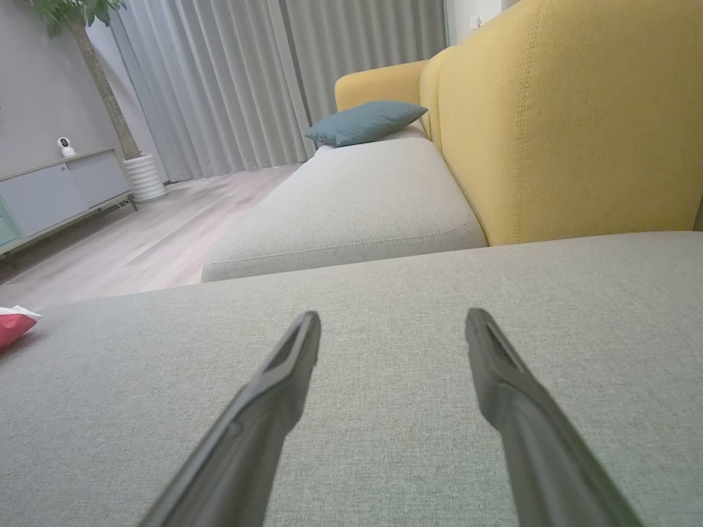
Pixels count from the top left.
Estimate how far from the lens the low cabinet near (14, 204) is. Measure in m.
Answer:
2.173 metres
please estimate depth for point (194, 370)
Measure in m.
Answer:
0.326 metres
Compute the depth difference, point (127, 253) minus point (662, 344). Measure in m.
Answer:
1.849 metres
